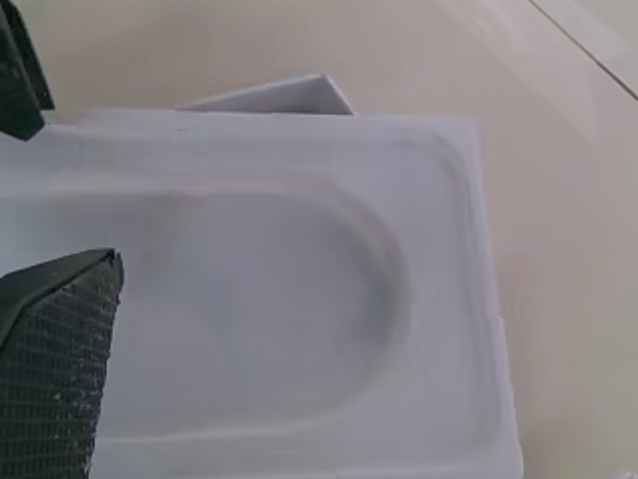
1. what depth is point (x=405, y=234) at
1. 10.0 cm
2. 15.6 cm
2
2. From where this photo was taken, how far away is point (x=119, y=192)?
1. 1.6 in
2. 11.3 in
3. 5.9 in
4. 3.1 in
3
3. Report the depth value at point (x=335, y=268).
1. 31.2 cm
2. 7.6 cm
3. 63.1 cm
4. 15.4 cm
4
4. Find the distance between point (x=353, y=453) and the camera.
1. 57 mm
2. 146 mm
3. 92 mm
2
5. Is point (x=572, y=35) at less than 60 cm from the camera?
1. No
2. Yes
2
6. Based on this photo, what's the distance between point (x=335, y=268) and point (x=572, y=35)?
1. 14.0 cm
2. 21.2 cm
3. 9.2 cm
2
